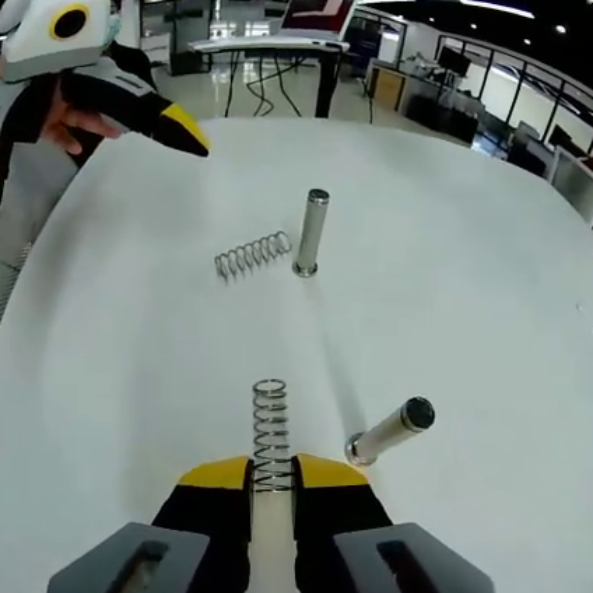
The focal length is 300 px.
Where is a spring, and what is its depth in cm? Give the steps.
Position in the image: (270, 416)
Edge pixels: (253, 436), (288, 436)
Size in the image = 288 − 253 = 35 px
True size ≈ 1.6 cm
Distance = focal length × true size ÷ size in the image = 300 × 1.6 ÷ 35 = 13.7 cm
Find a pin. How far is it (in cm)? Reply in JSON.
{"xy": [390, 431], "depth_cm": 8.9}
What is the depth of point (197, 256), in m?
0.20
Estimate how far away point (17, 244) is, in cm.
21.0
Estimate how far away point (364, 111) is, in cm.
285.2
